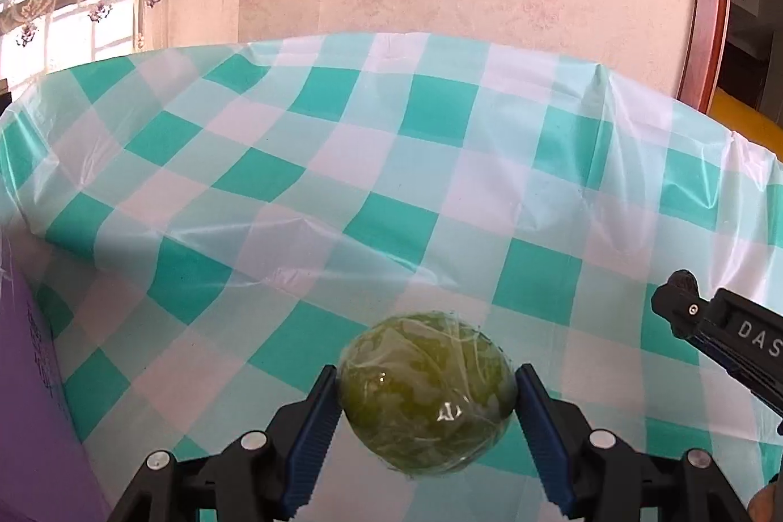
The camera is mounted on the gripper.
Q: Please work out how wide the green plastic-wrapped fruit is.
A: ~51mm
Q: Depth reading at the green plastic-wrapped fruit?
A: ~94mm
